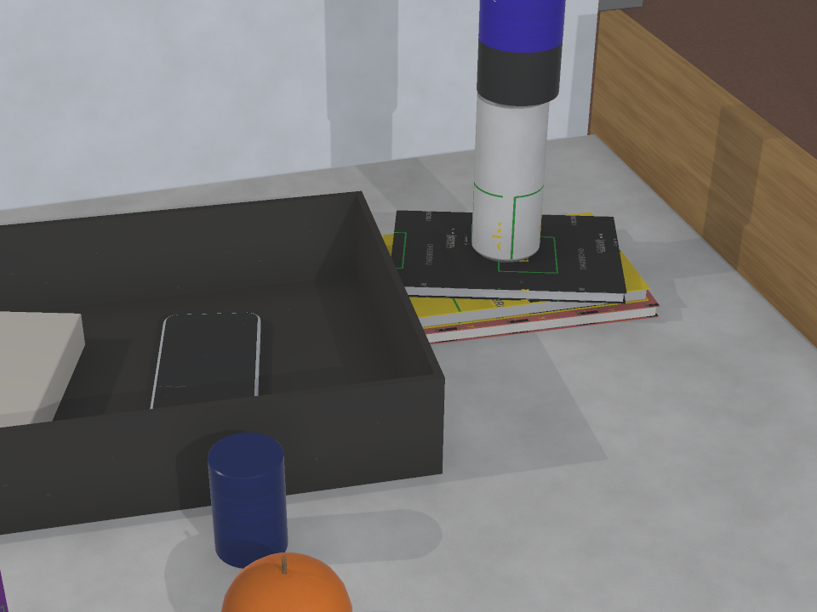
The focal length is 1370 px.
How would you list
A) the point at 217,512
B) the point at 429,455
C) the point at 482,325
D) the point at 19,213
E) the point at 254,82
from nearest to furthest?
the point at 217,512, the point at 429,455, the point at 482,325, the point at 19,213, the point at 254,82

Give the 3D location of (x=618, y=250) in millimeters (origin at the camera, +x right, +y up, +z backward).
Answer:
(164, 44, -1072)

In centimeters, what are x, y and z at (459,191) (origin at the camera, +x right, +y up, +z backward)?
(4.6, 10.2, -122.6)

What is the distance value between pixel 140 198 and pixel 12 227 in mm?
215

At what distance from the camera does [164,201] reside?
120.3 centimetres

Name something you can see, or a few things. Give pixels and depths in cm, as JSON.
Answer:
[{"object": "phone", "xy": [207, 359], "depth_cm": 97.3}, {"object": "can", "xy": [508, 179], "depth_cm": 101.3}]

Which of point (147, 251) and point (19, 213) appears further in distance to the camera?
point (19, 213)

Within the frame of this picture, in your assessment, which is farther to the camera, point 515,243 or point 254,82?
point 254,82

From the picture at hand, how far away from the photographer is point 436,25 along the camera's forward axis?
4.226 feet

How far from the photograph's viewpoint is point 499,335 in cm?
102.2

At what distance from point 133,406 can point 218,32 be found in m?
0.427

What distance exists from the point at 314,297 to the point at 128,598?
1.117 feet

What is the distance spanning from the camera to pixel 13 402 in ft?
2.929

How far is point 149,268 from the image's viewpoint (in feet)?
3.432

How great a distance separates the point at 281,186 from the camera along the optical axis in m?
1.231

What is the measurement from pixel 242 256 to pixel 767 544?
0.453 metres

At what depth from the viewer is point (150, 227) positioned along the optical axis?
3.375 feet

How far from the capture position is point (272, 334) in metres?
1.017
